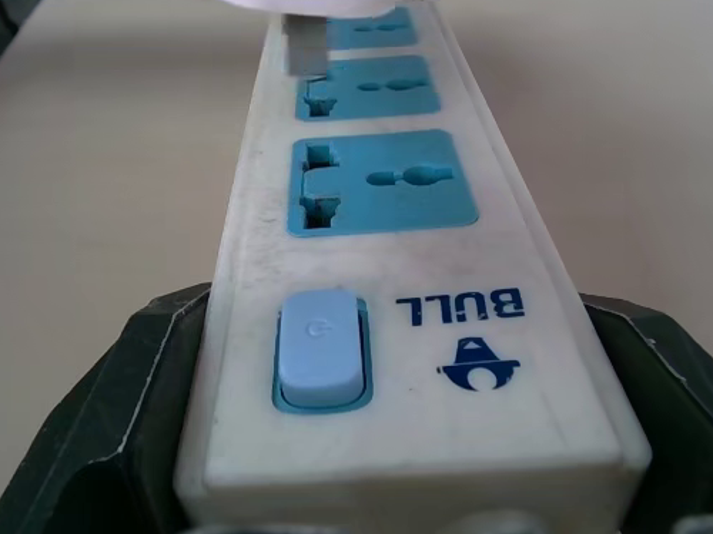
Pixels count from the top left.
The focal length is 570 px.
Which way does the power strip seen at (442,402) slide in the picture if it's pulled toward the switch seen at (318,362), left or right?
left

To stack the switch seen at (318,362) on top of the power strip seen at (442,402), which way across the picture must the switch seen at (318,362) be moved, right or left?
right

